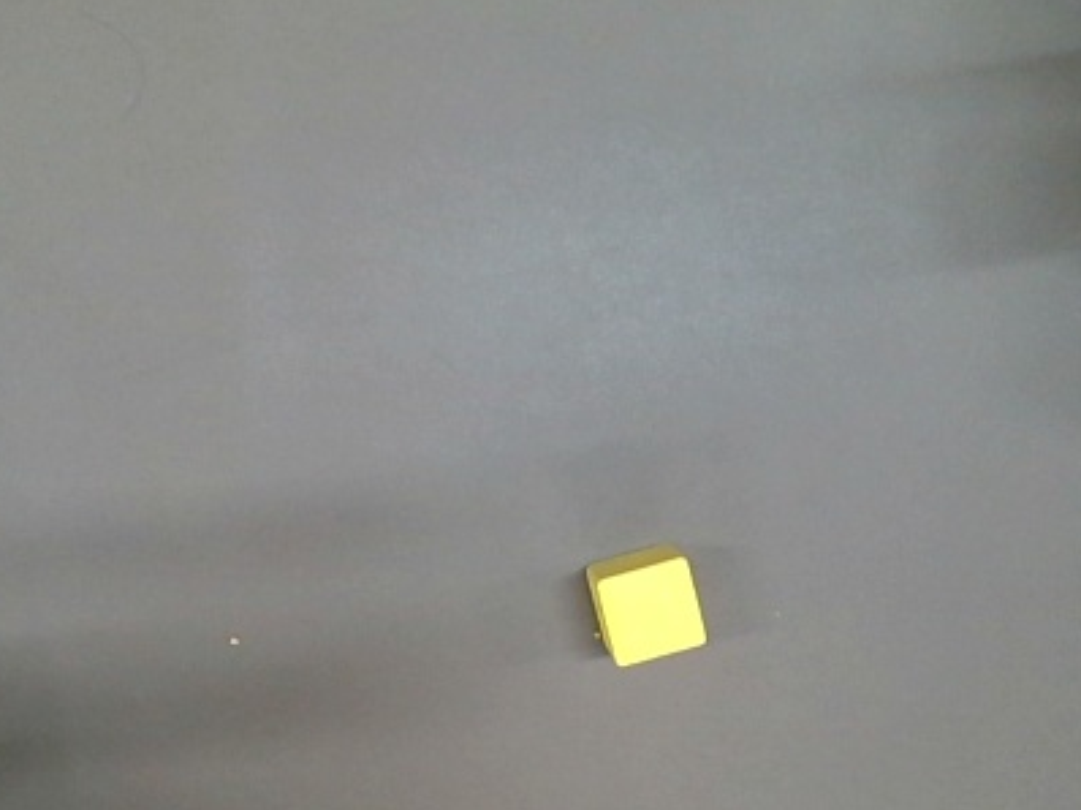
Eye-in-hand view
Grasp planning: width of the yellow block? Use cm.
5.5

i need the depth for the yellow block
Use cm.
55.5

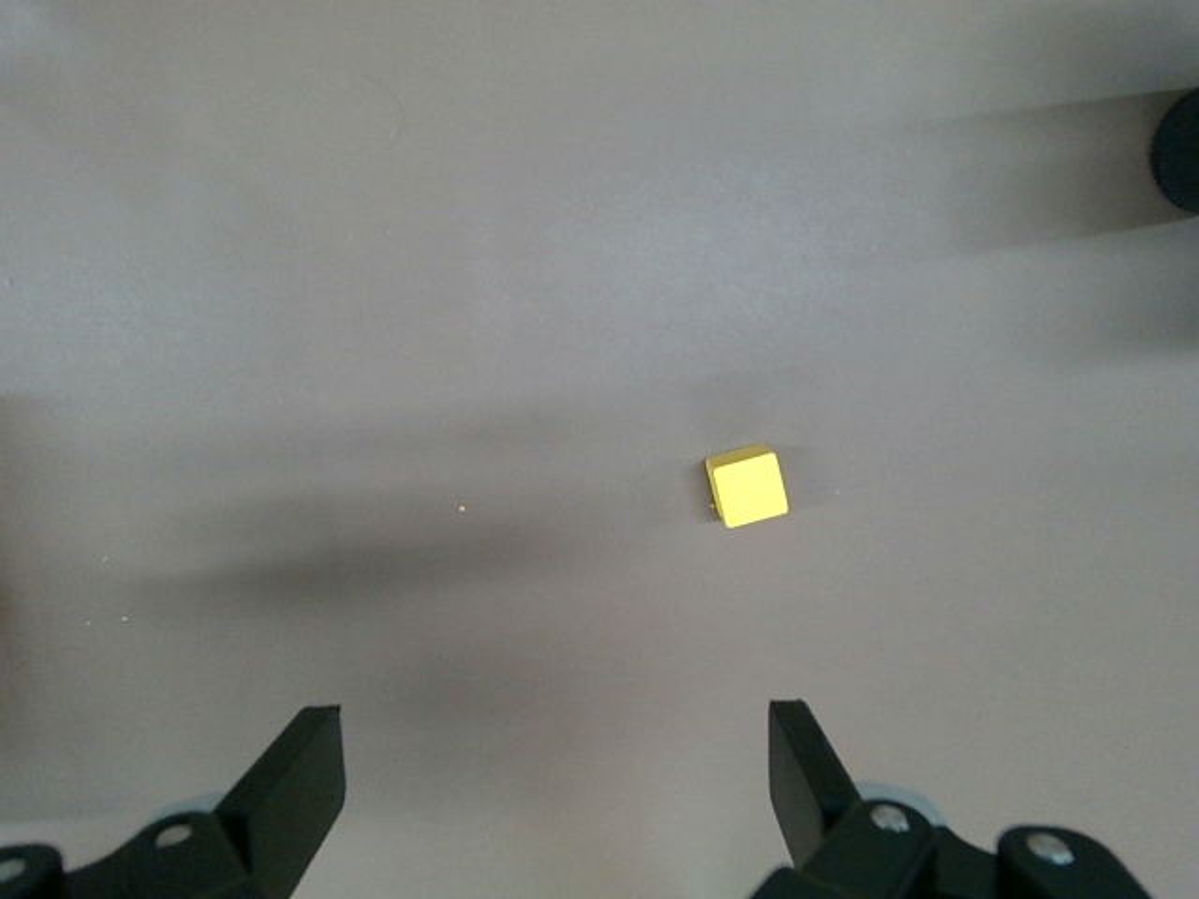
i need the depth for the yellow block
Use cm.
55.4

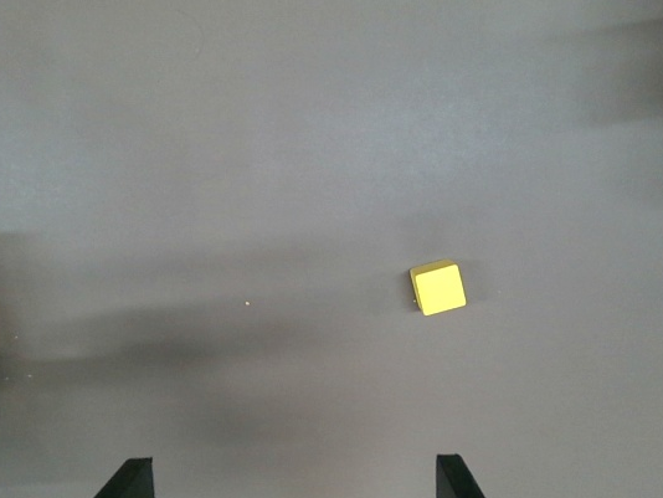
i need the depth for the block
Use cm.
54.4

